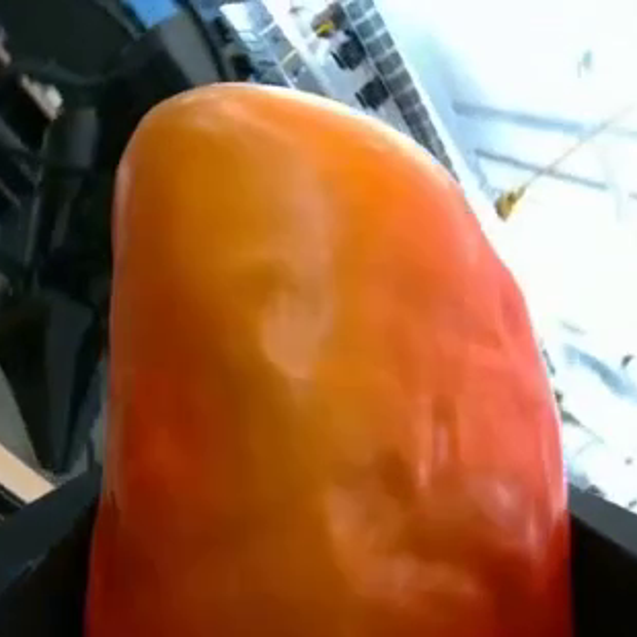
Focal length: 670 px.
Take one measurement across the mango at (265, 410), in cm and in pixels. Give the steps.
True size ≈ 5.4 cm
Endpoints: (107, 410), (553, 410)
Apparent size = 553 − 107 = 446 px
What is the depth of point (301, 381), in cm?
7.0
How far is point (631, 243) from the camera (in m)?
3.778
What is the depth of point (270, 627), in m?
0.067
